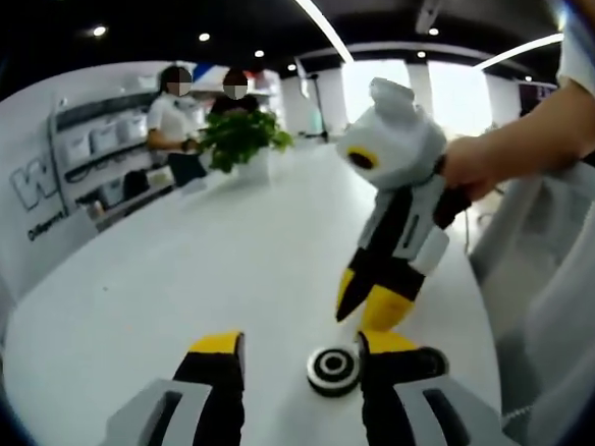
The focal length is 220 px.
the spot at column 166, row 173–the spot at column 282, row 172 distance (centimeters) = 193.6
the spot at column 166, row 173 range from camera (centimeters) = 212.4
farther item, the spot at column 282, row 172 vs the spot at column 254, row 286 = spot at column 282, row 172
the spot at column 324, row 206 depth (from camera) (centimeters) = 47.4
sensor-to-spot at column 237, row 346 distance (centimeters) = 8.8
